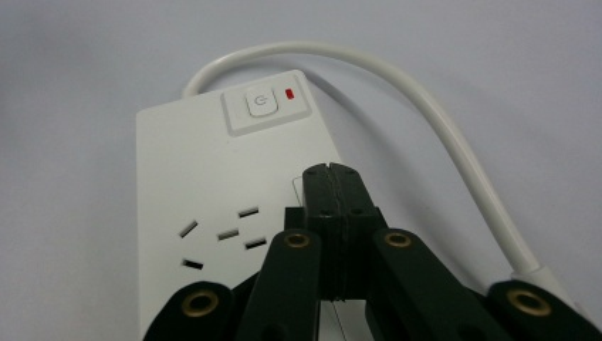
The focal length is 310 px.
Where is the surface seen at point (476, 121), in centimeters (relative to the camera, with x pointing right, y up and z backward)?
(9.2, 2.6, -16.0)

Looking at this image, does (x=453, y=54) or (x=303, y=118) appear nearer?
(x=303, y=118)

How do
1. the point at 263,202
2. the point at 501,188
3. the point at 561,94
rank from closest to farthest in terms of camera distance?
the point at 263,202
the point at 501,188
the point at 561,94

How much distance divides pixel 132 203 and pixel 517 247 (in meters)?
0.158

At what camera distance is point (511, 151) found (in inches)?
5.87

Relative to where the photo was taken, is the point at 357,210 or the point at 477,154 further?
the point at 477,154

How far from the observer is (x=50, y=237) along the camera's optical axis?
0.143 meters

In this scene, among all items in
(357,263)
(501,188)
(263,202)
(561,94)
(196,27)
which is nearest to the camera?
(357,263)

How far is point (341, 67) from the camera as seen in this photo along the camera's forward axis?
0.615 feet

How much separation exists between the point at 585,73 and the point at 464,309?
0.643 feet

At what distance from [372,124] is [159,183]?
0.108 m

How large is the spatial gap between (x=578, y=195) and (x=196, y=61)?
217 millimetres

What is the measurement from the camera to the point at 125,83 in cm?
19.4

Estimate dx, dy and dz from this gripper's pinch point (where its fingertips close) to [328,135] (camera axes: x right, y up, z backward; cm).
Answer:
(0.3, 2.3, -1.9)

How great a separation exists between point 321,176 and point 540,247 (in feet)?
0.330

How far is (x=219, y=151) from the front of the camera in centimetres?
13.2

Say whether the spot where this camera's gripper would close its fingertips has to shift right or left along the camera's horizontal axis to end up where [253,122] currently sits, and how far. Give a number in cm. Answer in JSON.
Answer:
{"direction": "left", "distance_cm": 2.9}

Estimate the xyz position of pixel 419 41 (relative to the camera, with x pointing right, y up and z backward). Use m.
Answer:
(0.076, 0.082, -0.195)

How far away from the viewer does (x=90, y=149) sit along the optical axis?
6.62 inches

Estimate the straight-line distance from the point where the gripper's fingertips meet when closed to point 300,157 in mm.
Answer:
22

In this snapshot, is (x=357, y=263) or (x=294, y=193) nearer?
(x=357, y=263)

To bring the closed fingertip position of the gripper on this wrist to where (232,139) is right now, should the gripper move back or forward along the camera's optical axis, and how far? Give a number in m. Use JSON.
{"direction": "forward", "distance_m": 0.022}

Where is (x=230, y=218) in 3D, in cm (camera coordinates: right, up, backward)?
(-2.6, -1.7, -11.5)

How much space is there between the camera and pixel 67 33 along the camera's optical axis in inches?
8.93

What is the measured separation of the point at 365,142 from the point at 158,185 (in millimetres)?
99

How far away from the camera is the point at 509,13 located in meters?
0.203

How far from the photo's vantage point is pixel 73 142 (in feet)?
0.564
